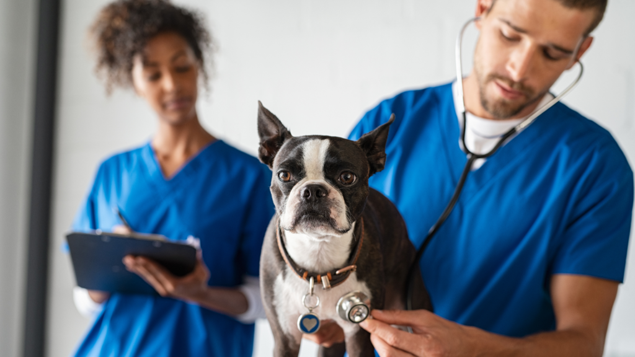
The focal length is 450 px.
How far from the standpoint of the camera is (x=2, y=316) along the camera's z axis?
84.3 inches

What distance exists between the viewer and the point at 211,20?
6.64 ft

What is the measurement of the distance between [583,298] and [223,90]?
1.58 meters

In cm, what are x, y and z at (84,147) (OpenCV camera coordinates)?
(-119, -16, 231)

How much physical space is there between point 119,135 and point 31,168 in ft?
1.58

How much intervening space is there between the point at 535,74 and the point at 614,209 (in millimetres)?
343

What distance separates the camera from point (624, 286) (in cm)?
148

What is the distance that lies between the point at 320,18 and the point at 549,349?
1.45 metres

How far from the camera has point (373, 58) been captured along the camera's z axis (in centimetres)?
179

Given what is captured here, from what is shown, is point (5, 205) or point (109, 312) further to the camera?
point (5, 205)

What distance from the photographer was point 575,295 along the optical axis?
96 centimetres

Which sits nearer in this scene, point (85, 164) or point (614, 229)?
point (614, 229)

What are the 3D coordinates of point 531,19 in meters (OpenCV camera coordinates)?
(0.43, -0.32, 0.91)

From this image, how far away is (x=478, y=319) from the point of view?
1.03 m

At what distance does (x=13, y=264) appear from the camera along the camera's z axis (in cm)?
219

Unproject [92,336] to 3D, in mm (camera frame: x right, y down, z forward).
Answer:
(-721, 505, 1444)

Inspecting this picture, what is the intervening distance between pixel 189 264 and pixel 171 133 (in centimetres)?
53

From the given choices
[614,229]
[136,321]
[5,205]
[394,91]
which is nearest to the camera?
[614,229]

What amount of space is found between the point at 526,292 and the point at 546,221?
0.54 ft

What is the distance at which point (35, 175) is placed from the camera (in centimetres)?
228

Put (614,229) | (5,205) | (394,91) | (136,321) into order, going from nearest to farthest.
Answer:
(614,229) → (136,321) → (394,91) → (5,205)

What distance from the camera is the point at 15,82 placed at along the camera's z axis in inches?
83.0

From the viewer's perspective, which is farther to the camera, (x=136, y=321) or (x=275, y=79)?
(x=275, y=79)
